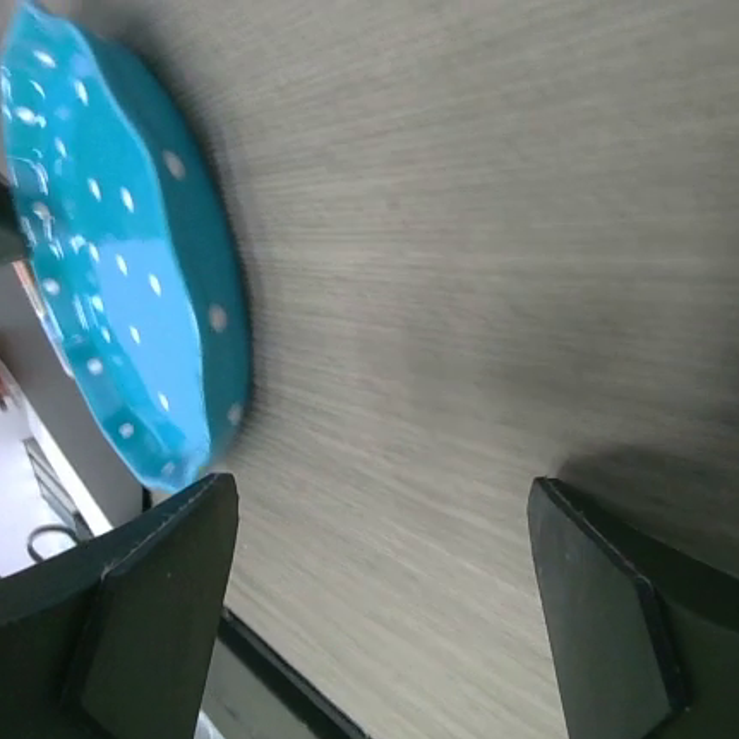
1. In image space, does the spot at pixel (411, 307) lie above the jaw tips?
Yes.
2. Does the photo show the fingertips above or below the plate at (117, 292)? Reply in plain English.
The fingertips appear below the plate at (117, 292) in the photo.
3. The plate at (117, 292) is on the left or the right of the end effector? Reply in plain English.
For the plate at (117, 292), it's left.
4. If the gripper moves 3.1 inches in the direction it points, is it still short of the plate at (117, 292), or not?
Yes.
